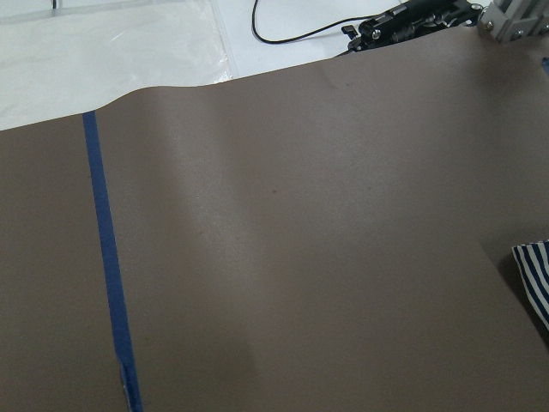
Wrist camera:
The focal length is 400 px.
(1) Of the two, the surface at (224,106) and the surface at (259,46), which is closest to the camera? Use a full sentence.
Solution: Between the surface at (224,106) and the surface at (259,46), the one more in the foreground is the surface at (224,106).
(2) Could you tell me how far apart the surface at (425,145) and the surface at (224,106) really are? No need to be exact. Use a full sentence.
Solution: distance from the surface at (425,145) to the surface at (224,106) is roughly 17 centimeters
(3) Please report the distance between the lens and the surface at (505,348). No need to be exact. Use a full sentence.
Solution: The surface at (505,348) appears at a camera distance of 25 centimeters.
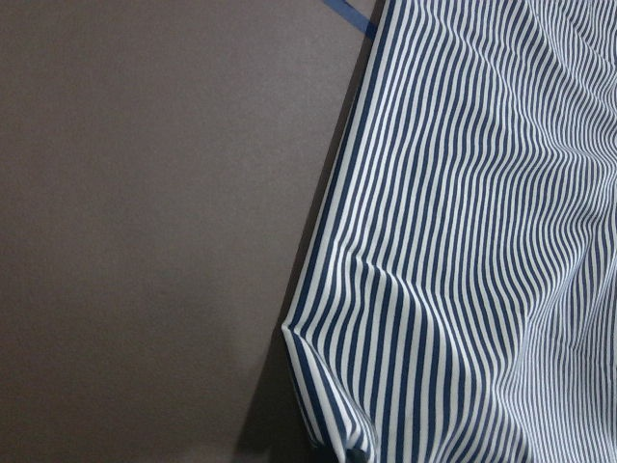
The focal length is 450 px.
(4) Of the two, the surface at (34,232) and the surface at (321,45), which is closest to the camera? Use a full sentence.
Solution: Between the surface at (34,232) and the surface at (321,45), the one more in the foreground is the surface at (34,232).
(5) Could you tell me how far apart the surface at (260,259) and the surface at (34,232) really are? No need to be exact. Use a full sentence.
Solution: distance from the surface at (260,259) to the surface at (34,232) is roughly 8 centimeters
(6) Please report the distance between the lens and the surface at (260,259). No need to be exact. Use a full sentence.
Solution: The surface at (260,259) appears at a camera distance of 18 centimeters.
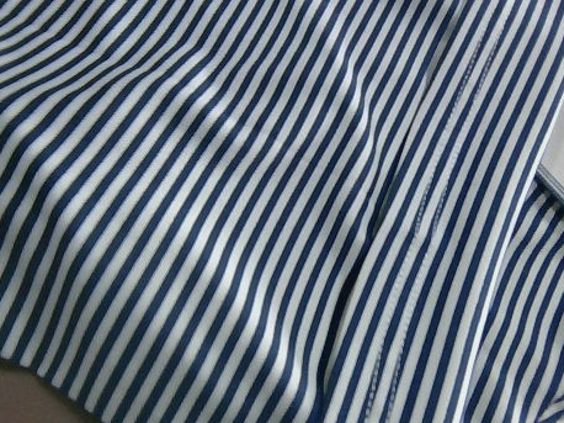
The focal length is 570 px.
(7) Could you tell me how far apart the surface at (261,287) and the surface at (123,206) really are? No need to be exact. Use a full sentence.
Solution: distance from the surface at (261,287) to the surface at (123,206) is roughly 5 centimeters
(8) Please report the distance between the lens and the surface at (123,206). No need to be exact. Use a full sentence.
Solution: The surface at (123,206) appears at a camera distance of 18 centimeters.
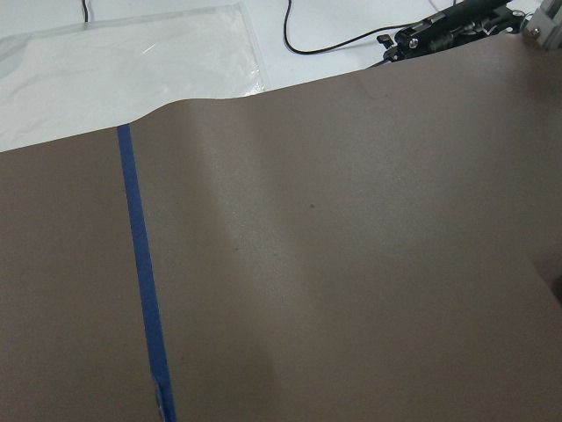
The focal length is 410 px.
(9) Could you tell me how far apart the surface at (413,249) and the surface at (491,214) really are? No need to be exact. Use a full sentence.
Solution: distance from the surface at (413,249) to the surface at (491,214) is roughly 6 centimeters
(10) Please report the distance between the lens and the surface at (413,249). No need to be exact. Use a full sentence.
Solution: The surface at (413,249) appears at a camera distance of 27 centimeters.
